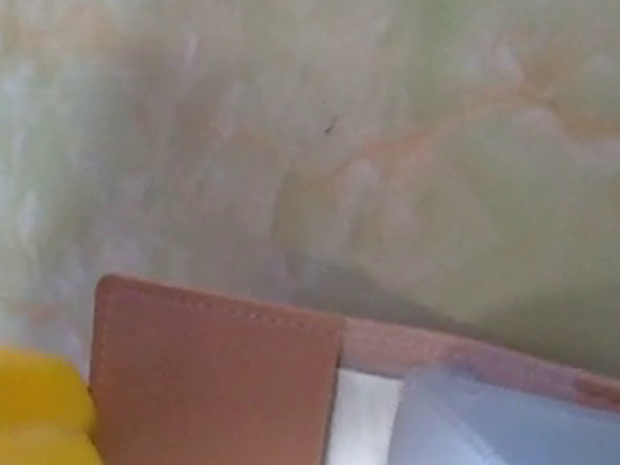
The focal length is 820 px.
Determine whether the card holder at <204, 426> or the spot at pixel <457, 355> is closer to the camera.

The spot at pixel <457, 355>

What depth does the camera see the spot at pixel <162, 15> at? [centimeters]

19.4 cm

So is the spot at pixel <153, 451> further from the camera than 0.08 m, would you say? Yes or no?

Yes

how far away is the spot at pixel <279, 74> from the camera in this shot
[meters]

0.166 m

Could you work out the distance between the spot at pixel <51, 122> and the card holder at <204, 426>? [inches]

4.4 in

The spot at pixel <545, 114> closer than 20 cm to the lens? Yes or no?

Yes

